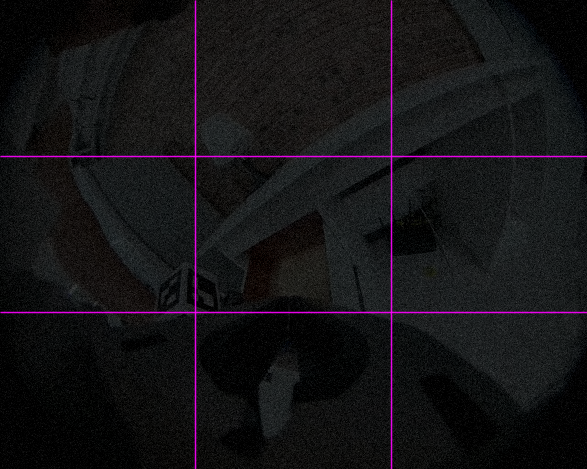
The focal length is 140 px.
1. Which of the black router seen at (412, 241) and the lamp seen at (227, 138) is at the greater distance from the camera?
The farther one is the black router.
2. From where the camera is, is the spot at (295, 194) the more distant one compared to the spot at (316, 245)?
no
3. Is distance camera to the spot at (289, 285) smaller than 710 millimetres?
yes
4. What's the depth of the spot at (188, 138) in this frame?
Around 682 millimetres.
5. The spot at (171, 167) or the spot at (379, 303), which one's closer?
I'd say the spot at (379, 303).
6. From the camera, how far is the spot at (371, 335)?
Roughly 47 millimetres from the viewpoint.
